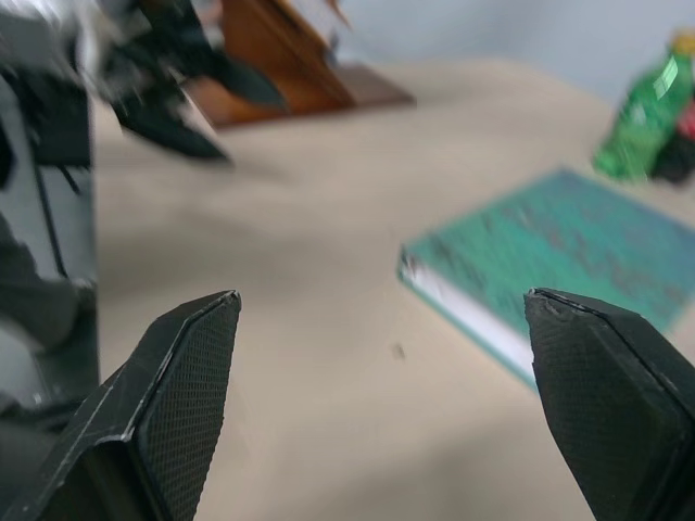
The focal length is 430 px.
Is the spot at (414, 315) nearer than 10 cm to the camera or not?
Answer: Nope.
So how far away from us is the spot at (38, 54) in this picture (centimeters)? A rough figure will do. Reply in plain English.
Answer: From the viewpoint of this photo, the spot at (38, 54) is 27 cm away.
which one is more distant the spot at (449, 262) or the spot at (614, 491)
Reply in plain English.
Answer: When the spot at (449, 262) and the spot at (614, 491) are compared by camera distance, the farther is the spot at (449, 262).
Find which of the spot at (536, 363) and the spot at (172, 462) lies farther from the camera. Reply in plain English.
Answer: Depth comparison of the spot at (536, 363) and the spot at (172, 462): the farther is the spot at (536, 363).
Looking at this photo, what's the depth of the spot at (646, 344) (centimeters)? A rough figure will do. Reply in plain English.
Answer: As far as I can tell, the spot at (646, 344) is 7 cm from the camera.
Find the distance between the spot at (38, 54) and the spot at (449, 262). Give it in centimeters. A rough figure will do. Reply in plain English.
Answer: Straight-line distance, the spot at (38, 54) to the spot at (449, 262): 31 cm.
